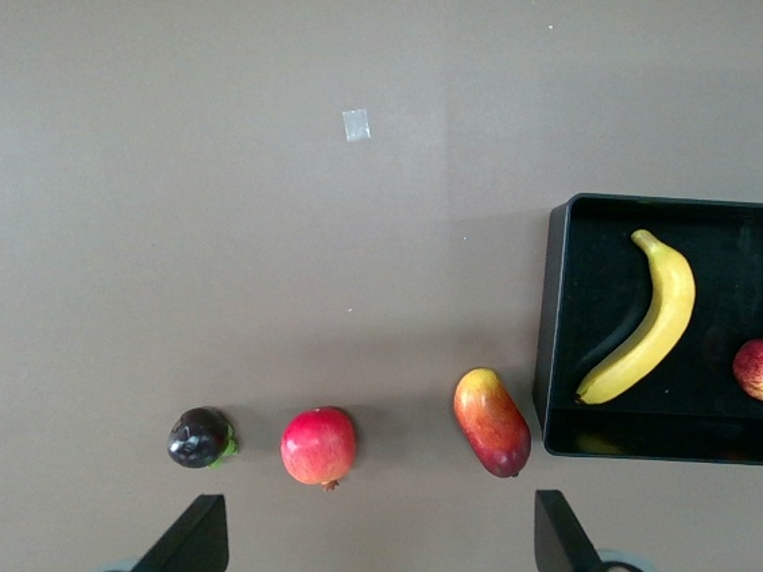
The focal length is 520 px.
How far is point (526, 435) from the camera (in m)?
0.544
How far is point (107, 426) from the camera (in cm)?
59.2
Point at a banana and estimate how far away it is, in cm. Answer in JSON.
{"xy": [662, 327], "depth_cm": 52.7}
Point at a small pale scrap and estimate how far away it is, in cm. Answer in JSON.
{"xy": [356, 126], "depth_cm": 52.8}
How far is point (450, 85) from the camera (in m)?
0.521
